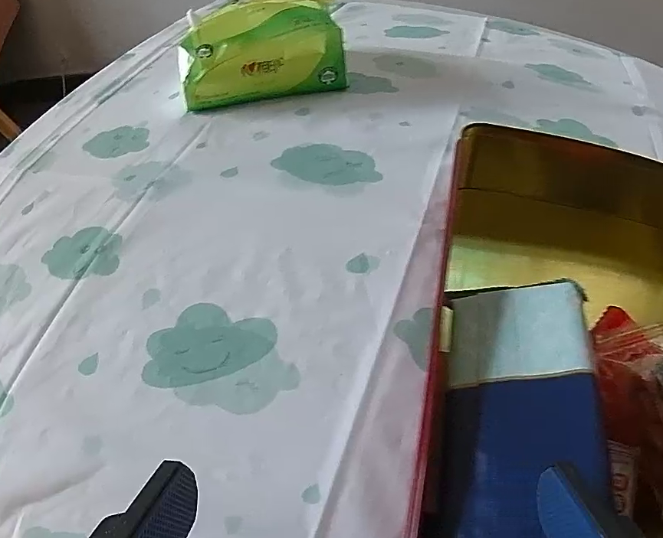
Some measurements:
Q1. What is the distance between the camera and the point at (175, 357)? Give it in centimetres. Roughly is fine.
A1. Approx. 22 centimetres

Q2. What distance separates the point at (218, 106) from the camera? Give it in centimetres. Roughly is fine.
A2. Approx. 37 centimetres

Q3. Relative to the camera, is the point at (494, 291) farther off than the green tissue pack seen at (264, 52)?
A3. Nope

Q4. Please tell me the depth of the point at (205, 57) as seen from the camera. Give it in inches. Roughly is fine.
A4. Approx. 14 inches

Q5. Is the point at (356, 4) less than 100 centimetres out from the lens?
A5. Yep

